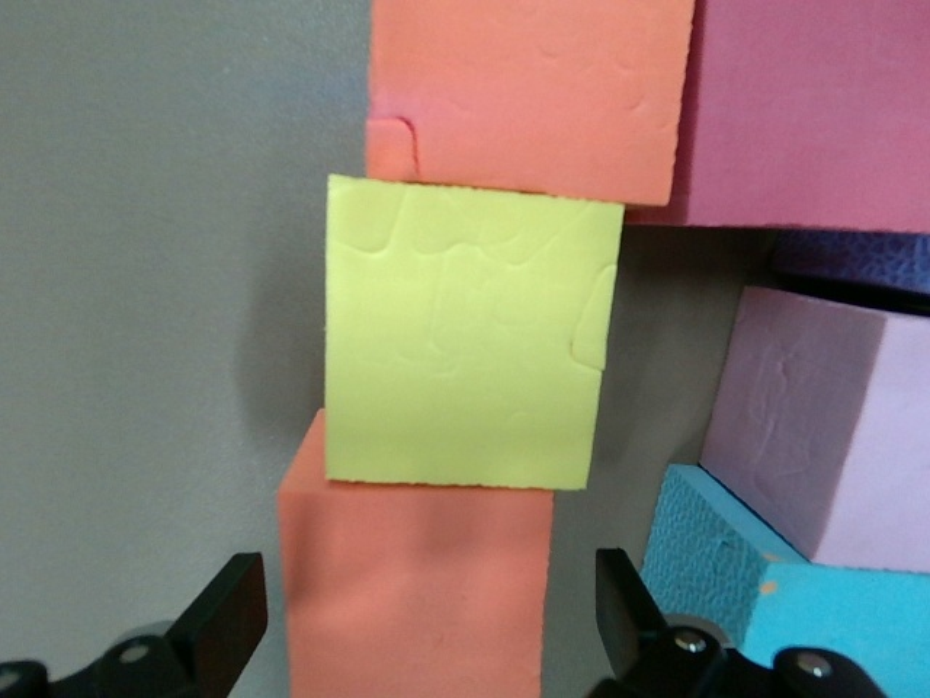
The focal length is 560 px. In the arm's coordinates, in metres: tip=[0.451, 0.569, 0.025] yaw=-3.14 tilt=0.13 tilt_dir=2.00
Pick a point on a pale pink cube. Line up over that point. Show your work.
Pale pink cube: pixel (837, 431)
Spot straight below the gripper: (431, 556)
Gap right in the image ≈ 0.100 m
Gap up in the image ≈ 0.045 m
Image right, in the arm's axes = (cos(yaw), sin(yaw)) = (cos(-3.14), sin(-3.14)) = (-1.000, -0.002)
Image up, in the arm's axes = (-sin(yaw), cos(yaw)) = (0.002, -1.000)
Move = gap right * image right + gap up * image up = 0.100 * (-1.000, -0.002) + 0.045 * (0.002, -1.000) = (-0.100, -0.045) m
Target = tip + move = (0.451, 0.569) + (-0.100, -0.045) = (0.351, 0.524) m
Distance to move = sqrt((-0.100)^2 + (-0.045)^2) = 0.110 m
Lined up already (within 0.02 m)? 0.110 >= 0.02, so no
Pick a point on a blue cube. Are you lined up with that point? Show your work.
Blue cube: pixel (756, 582)
Spot straight below the gripper: (431, 556)
Gap right in the image ≈ 0.083 m
Gap up in the image ≈ 0.005 m, after correcting for the viewing angle (in raw pixels, the point is below the landing spot)
Image right, in the arm's axes = (cos(yaw), sin(yaw)) = (cos(-3.14), sin(-3.14)) = (-1.000, -0.002)
Image up, in the arm's axes = (-sin(yaw), cos(yaw)) = (0.002, -1.000)
Move = gap right * image right + gap up * image up = 0.083 * (-1.000, -0.002) + 0.005 * (0.002, -1.000) = (-0.083, -0.005) m
Target = tip + move = (0.451, 0.569) + (-0.083, -0.005) = (0.368, 0.564) m
Distance to move = sqrt((-0.083)^2 + (-0.005)^2) = 0.083 m
Lined up (within 0.02 m)? 0.083 >= 0.02, so no
